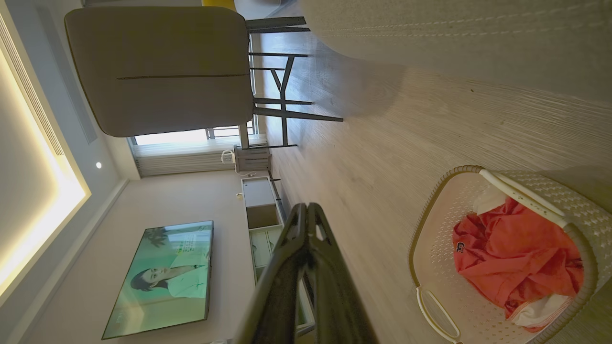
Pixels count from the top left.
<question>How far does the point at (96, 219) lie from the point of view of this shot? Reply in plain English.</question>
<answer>The camera sees the point at (96, 219) at a depth of 290.9 centimeters.</answer>
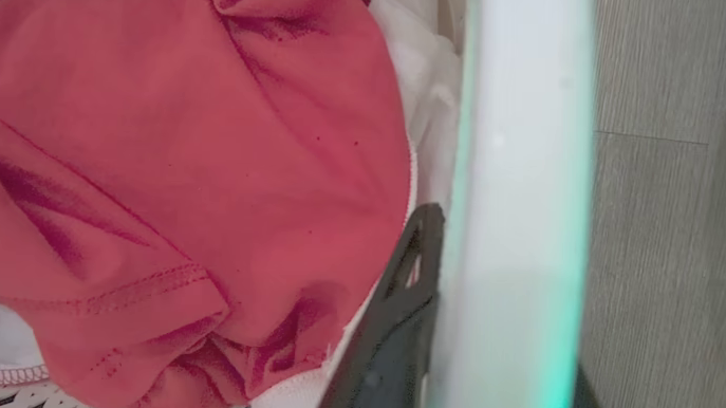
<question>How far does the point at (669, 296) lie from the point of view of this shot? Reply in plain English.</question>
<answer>The camera sees the point at (669, 296) at a depth of 35.6 centimeters.</answer>
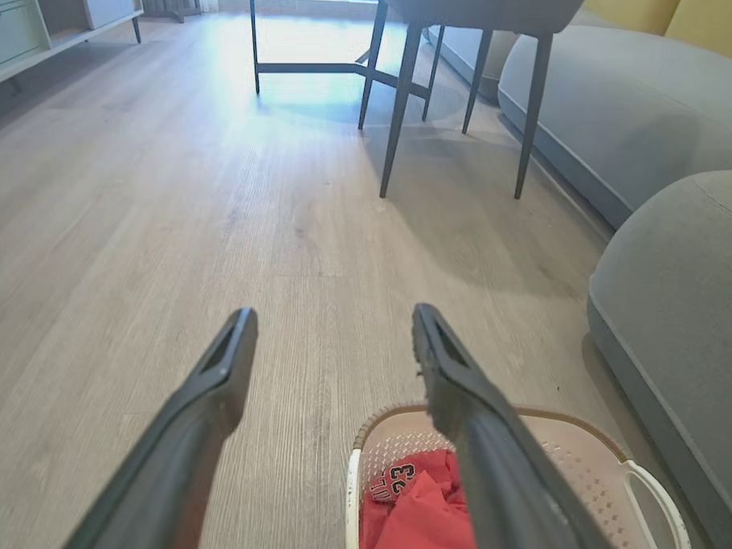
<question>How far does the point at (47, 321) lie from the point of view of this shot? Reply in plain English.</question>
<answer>The camera sees the point at (47, 321) at a depth of 67.9 centimeters.</answer>
